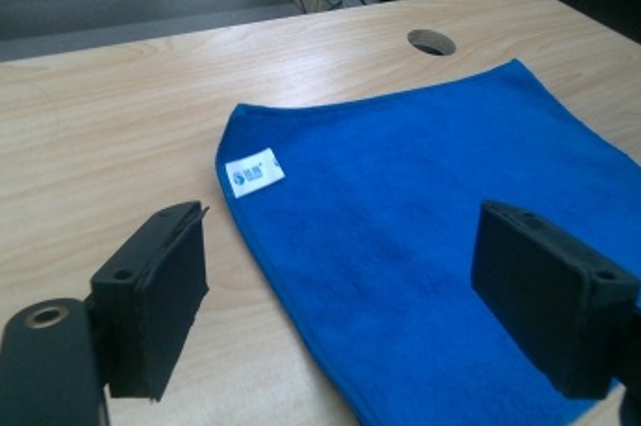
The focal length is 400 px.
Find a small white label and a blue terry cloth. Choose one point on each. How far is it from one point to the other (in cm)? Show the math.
Small white label: pixel (254, 171), depth ~ 24.4 cm
Blue terry cloth: pixel (358, 228), depth ~ 23.5 cm
Difference across the image ~ 7.0 cm
Depth difference = 24.4 - 23.5 = 0.9 cm
Total distance = sqrt(difference across the image**2 + depth difference**2) = sqrt(7.0**2 + 0.9**2) = 7.1 cm
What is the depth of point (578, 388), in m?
0.07
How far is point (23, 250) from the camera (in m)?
0.20
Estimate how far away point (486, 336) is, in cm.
20.1
